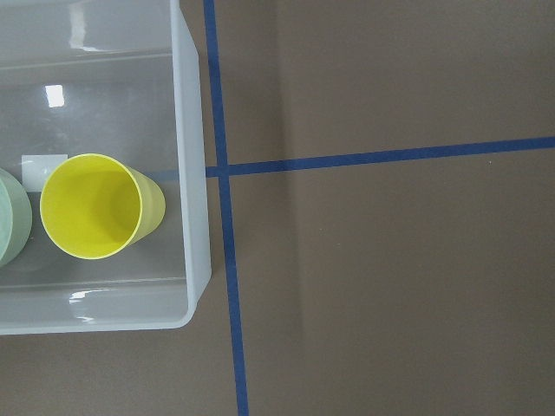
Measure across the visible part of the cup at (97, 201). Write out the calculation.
Actual size ~ 8.6 cm
Edge pixels: (72, 157), (124, 247)
Apparent size = sqrt((124 - 72)**2 + (247 - 157)**2) = 104 px
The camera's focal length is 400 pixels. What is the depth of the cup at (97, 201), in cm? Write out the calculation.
Distance = focal length * actual size / apparent size = 400 * 8.6 / 104 = 33.1 cm
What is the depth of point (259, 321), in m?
0.37
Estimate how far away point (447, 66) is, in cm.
35.7
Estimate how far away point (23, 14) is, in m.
0.30
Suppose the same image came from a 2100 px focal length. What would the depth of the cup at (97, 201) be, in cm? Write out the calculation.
Distance = focal length * actual size / apparent size = 2100 * 8.6 / 104 = 173.7 cm
